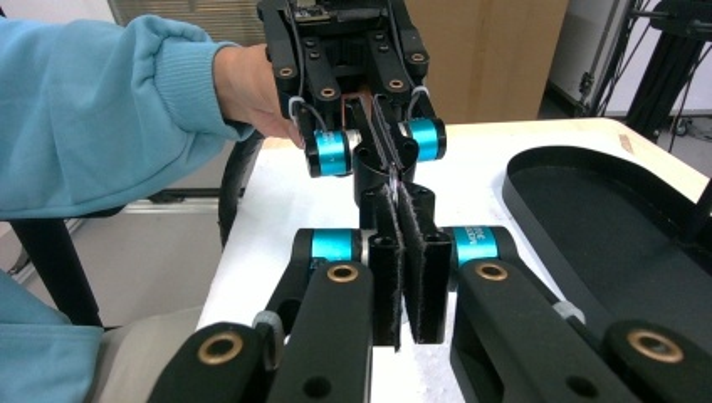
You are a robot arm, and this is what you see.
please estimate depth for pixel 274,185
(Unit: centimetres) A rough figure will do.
Pixel 274,185 sits about 45 centimetres away.

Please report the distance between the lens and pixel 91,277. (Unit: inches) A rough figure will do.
Close to 50 inches.

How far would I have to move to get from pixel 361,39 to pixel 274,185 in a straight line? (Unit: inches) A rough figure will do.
My estimate is 12 inches.

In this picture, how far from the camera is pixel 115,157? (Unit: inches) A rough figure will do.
Depth: 11 inches.

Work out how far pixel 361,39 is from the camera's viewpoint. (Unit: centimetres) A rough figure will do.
I'd estimate 18 centimetres.

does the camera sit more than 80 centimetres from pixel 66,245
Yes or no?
No.

